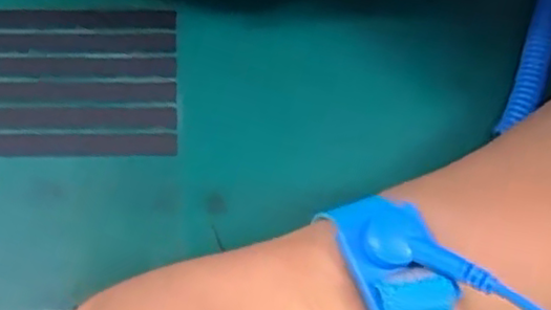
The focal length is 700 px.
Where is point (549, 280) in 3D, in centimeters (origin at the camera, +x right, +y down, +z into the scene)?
(8.5, 3.9, 23.4)

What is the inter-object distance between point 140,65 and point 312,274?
0.430 ft

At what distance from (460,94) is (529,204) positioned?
3.71 inches

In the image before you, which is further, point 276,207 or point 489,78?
point 489,78

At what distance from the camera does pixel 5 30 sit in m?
0.298

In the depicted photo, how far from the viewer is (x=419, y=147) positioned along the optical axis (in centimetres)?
30.8

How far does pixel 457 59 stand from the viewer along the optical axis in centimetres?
33.0

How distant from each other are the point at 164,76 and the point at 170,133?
0.027m

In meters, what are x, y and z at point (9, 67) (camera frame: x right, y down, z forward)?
(-0.115, -0.038, 0.293)

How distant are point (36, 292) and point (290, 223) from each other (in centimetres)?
10.3

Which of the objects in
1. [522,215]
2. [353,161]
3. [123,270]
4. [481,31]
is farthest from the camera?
[481,31]

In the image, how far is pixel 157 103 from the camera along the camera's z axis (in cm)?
29.6

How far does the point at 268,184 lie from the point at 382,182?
4.7 cm

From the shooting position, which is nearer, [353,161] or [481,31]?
[353,161]

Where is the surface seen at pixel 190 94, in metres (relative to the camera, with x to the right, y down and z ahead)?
(-0.037, -0.026, 0.301)

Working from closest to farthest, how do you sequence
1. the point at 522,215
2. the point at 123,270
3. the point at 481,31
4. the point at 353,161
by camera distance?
the point at 522,215, the point at 123,270, the point at 353,161, the point at 481,31

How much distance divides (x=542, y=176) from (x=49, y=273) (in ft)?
0.587

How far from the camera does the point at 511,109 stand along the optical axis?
1.022 feet

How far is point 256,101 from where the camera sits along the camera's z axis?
0.308 metres

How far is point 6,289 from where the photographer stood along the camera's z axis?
25.9cm

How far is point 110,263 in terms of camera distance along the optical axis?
271mm

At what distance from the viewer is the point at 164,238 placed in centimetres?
27.7
